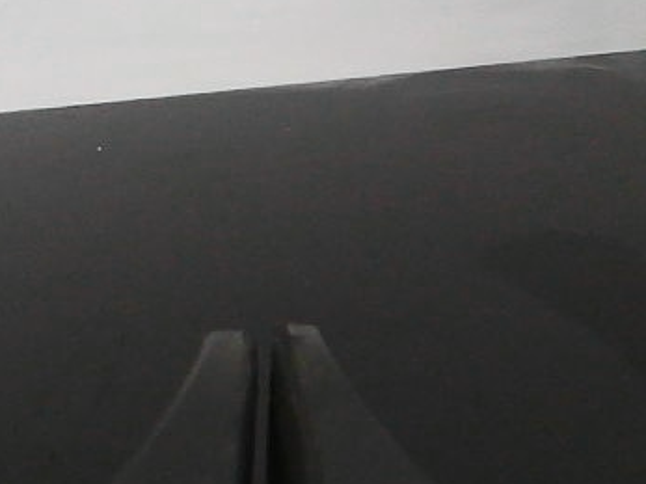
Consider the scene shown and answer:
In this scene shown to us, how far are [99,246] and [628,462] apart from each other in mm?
337

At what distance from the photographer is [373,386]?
0.436 m

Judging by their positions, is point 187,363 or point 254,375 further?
point 187,363

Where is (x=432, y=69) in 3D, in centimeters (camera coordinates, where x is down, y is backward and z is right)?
(-16.4, -87.6, 10.5)

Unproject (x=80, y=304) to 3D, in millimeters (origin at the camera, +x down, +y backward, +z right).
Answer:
(35, -518, -137)

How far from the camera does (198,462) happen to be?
0.284 ft

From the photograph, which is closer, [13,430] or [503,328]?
[13,430]

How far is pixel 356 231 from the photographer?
1.896ft

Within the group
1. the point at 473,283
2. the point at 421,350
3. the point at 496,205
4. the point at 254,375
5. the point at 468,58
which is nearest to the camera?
the point at 254,375

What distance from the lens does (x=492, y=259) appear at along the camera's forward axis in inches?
21.15

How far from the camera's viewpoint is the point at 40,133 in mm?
783

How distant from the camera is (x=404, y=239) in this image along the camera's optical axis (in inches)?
22.31

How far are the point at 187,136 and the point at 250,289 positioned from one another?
0.862ft

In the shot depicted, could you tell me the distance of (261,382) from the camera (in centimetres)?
14.4

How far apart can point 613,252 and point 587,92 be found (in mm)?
285

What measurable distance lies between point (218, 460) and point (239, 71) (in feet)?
2.613

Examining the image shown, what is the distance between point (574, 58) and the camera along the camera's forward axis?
2.876ft

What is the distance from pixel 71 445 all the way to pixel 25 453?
0.066 feet

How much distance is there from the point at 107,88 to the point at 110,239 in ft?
1.005

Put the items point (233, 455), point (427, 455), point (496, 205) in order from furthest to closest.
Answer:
point (496, 205) > point (427, 455) > point (233, 455)

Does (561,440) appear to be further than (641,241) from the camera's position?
No

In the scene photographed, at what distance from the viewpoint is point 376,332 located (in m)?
0.475

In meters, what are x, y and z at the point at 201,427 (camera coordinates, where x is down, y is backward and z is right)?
(0.019, -0.094, -0.012)
